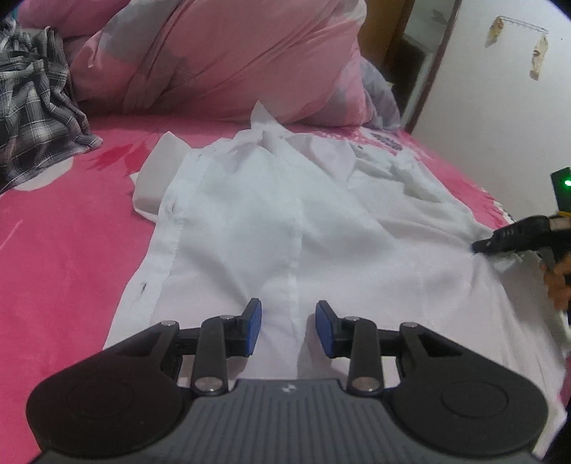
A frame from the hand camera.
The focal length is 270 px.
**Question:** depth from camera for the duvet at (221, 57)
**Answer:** Along the camera's viewing axis, the duvet at (221, 57) is 32cm out.

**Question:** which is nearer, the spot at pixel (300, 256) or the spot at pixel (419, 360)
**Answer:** Comparing the spot at pixel (300, 256) with the spot at pixel (419, 360), the nearer to the camera is the spot at pixel (419, 360).

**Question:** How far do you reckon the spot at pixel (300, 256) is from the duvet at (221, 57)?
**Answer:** Straight-line distance, the spot at pixel (300, 256) to the duvet at (221, 57): 34cm.

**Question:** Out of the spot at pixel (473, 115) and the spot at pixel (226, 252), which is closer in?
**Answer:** Of the spot at pixel (473, 115) and the spot at pixel (226, 252), the camera is closer to the spot at pixel (226, 252).

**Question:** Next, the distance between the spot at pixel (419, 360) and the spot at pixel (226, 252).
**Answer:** Measured in 3D, the distance from the spot at pixel (419, 360) to the spot at pixel (226, 252) is 14cm.

